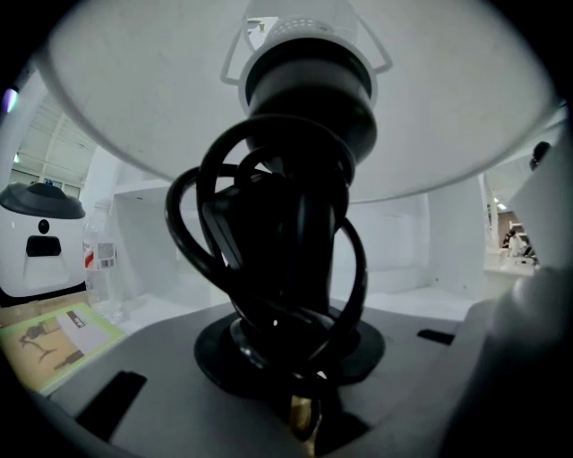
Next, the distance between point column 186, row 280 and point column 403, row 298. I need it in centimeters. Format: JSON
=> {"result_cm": 67.8}
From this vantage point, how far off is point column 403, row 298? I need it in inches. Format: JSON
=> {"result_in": 12.4}
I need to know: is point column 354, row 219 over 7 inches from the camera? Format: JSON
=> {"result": true}
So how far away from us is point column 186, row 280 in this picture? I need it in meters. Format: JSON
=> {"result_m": 0.350}
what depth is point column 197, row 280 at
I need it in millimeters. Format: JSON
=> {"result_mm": 366}
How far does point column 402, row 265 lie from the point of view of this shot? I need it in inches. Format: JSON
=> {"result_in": 16.1}
